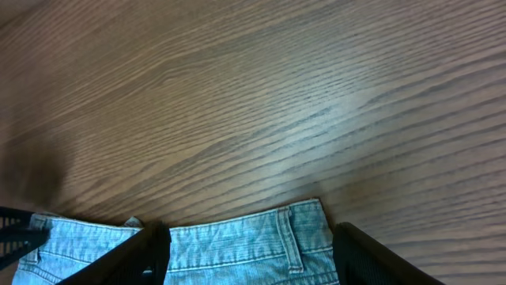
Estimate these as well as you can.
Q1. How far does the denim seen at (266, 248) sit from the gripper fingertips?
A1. 147 mm

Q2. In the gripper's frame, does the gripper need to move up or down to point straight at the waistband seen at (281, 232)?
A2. down

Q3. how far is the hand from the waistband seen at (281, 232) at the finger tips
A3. 143 mm

